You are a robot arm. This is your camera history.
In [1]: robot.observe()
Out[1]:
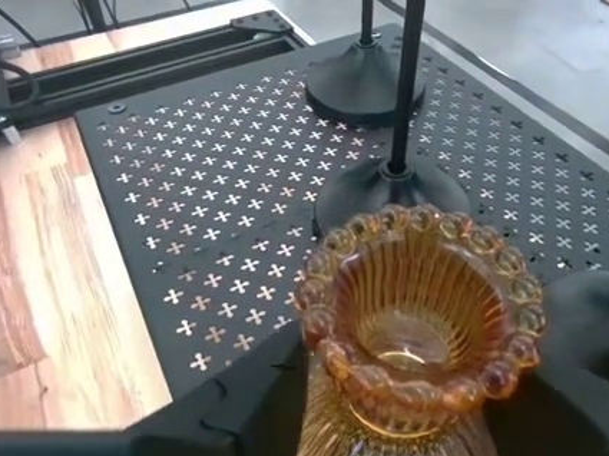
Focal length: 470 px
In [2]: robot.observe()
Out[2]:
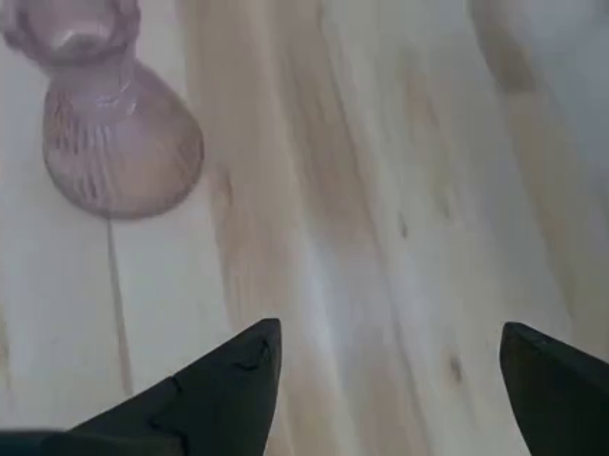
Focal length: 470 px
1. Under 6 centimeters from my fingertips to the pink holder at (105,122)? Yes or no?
no
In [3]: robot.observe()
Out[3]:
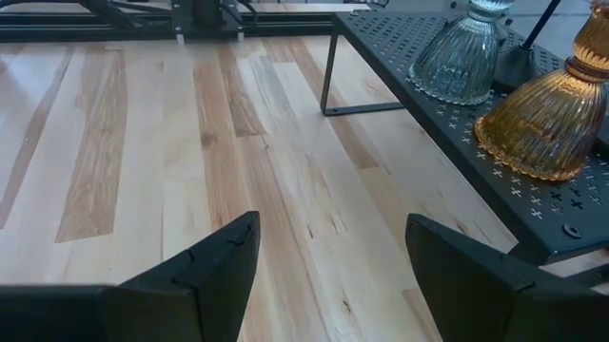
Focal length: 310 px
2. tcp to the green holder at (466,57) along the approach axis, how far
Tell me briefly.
15.7 centimeters from the fingertips.
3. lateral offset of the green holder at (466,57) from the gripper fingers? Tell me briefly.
11.3 centimeters to the right.
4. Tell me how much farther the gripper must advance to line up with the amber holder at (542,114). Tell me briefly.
9.1 centimeters in the pointing direction.
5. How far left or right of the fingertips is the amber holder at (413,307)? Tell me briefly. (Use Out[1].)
About 0.2 centimeters to the right, I think.
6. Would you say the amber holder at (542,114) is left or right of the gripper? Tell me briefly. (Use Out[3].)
It's right for the amber holder at (542,114).
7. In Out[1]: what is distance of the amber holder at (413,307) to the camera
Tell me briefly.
It's 9.2 centimeters away.
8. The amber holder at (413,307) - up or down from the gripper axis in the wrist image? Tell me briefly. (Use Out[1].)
Up, in its own frame.
